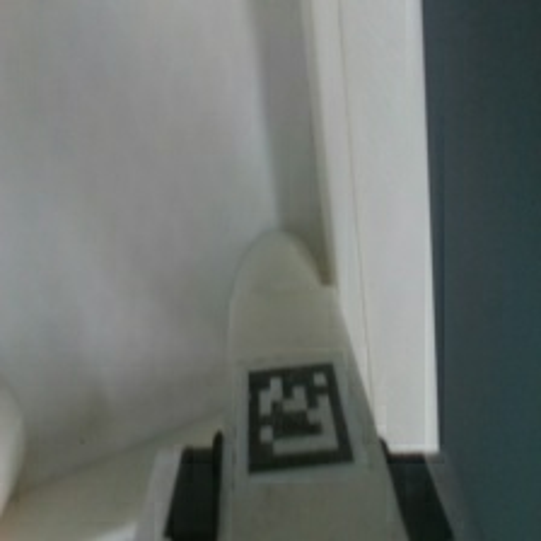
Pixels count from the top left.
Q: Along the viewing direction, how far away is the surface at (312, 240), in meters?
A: ~0.135 m.
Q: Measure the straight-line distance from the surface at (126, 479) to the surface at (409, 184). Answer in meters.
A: ~0.111 m.
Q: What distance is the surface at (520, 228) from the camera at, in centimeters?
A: ~14.5 cm.
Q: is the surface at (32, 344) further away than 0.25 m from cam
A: Nope.
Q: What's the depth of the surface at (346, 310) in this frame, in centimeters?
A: ~11.4 cm.
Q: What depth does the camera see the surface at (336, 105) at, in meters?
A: ~0.101 m.
